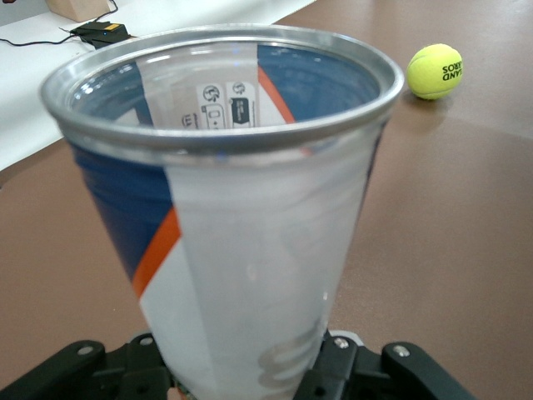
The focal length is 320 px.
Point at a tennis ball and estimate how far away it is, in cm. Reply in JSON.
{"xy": [435, 67], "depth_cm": 39.0}
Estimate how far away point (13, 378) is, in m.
0.226
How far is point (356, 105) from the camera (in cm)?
11.7
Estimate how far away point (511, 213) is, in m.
0.293
